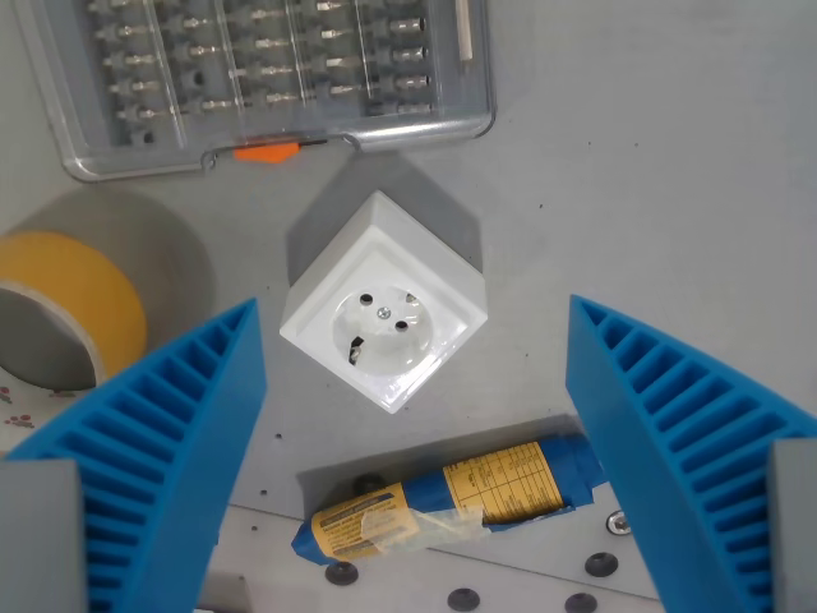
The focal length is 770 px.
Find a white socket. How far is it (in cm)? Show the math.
Location: (387, 303)
Opposite edges: (333, 370), (440, 241)
Apparent size = √((440 - 333)² + (370 - 241)²) = 168 px
Real size ≈ 7.2 cm
Distance = focal length × real size / apparent size = 770 × 7.2 / 168 = 33.0 cm
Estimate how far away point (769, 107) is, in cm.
31.8
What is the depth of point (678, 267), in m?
0.348
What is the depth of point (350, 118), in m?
0.303
